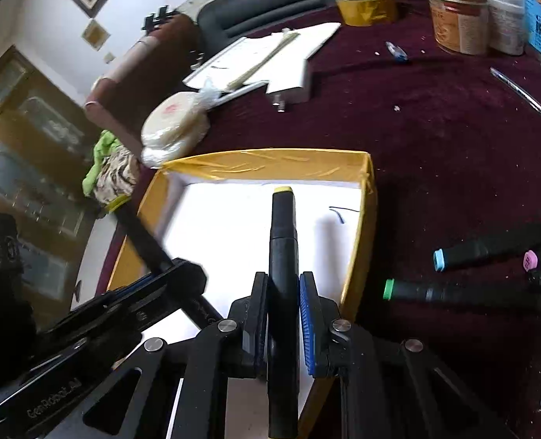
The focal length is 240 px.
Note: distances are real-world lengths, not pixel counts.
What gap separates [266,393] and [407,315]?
0.345 feet

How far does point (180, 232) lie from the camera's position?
9.35 inches

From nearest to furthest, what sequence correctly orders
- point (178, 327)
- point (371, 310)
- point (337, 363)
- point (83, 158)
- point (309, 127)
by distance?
point (337, 363) < point (371, 310) < point (178, 327) < point (309, 127) < point (83, 158)

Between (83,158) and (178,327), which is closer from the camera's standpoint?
(178,327)

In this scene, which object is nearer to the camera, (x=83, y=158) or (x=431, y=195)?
(x=431, y=195)

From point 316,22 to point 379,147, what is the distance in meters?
0.36

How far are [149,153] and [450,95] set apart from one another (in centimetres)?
37.8

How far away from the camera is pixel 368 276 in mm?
140

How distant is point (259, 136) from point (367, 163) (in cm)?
14.7

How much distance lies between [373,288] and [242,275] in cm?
9.6

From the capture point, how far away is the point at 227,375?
0.06 m

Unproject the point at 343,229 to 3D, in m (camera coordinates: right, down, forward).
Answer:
(0.049, 0.006, 0.157)

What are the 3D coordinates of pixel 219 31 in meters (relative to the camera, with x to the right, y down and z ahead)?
(-0.315, -1.117, 1.081)

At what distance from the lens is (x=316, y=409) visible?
10.1cm

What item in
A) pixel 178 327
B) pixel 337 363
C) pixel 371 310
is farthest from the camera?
pixel 178 327

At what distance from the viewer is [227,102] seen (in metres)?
0.32

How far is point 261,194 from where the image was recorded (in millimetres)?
204

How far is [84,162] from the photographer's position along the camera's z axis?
225.4 cm

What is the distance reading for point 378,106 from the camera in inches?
7.57

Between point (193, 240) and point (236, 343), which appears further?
point (193, 240)

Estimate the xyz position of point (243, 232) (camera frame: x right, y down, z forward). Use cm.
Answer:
(-2.2, 1.0, 19.7)

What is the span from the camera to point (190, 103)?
11.53 inches

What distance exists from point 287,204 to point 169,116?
258mm
